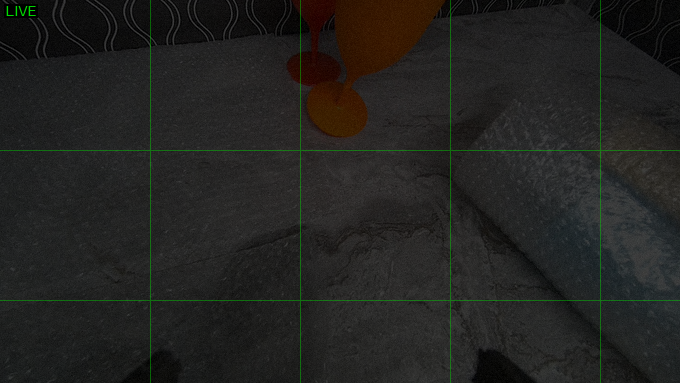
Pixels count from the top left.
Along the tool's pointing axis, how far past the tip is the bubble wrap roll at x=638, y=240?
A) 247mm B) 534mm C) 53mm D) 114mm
D
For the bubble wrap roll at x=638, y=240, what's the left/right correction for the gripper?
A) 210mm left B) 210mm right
B
